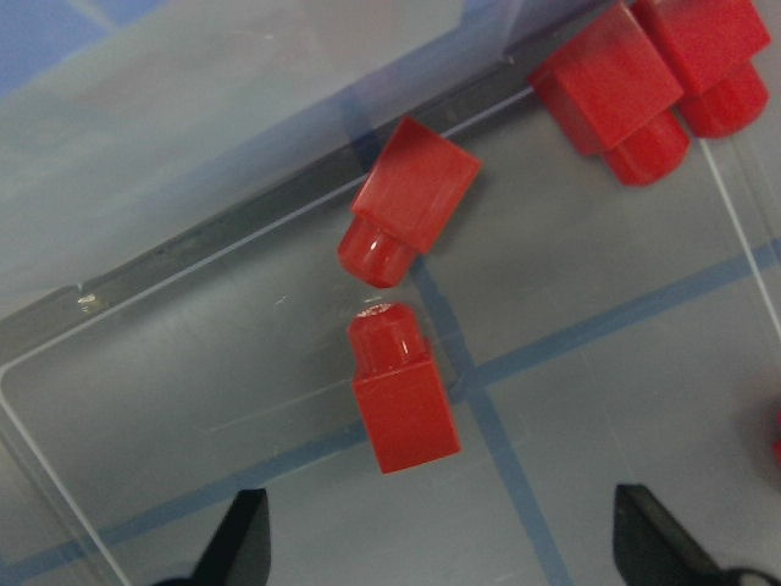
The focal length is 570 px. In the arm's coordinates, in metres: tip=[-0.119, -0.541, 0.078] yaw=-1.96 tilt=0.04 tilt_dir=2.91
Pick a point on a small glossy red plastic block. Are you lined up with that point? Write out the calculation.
Small glossy red plastic block: pixel (403, 398)
Going straight down, the gripper lands at: (428, 437)
Error right in the image ≈ -0.009 m
Error up in the image ≈ 0.014 m
Image right, in the arm's axes = (cos(yaw), sin(yaw)) = (cos(-1.96), sin(-1.96)) = (-0.379, -0.925)
Image up, in the arm's axes = (-sin(yaw), cos(yaw)) = (0.925, -0.379)
Move = error right * image right + error up * image up = -0.009 * (-0.379, -0.925) + 0.014 * (0.925, -0.379) = (0.016, 0.003) m
New position = tip + move = (-0.119, -0.541) + (0.016, 0.003) = (-0.103, -0.538) m
Distance to move = sqrt(0.016^2 + 0.003^2) = 0.016 m
Lined up (within 0.02 m)? 0.016 < 0.02, so yes
